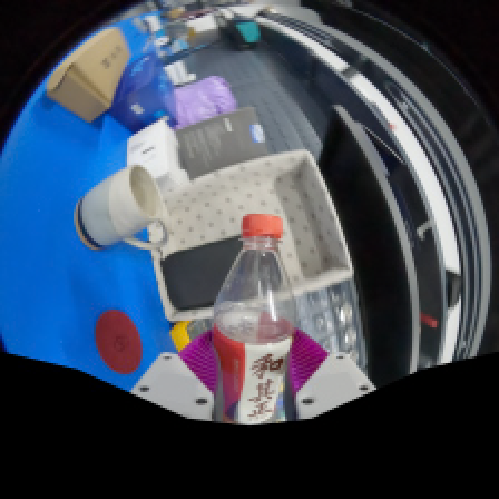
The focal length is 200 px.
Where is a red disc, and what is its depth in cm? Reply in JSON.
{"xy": [119, 341], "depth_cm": 18.3}
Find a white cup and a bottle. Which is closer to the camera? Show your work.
White cup: at (128, 199), depth: about 15.7 cm
Bottle: at (255, 308), depth: about 10.2 cm
Comparison: 10.2 < 15.7
Answer: bottle
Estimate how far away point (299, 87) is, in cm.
64.3
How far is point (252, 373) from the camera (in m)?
0.100
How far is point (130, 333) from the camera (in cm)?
21.2
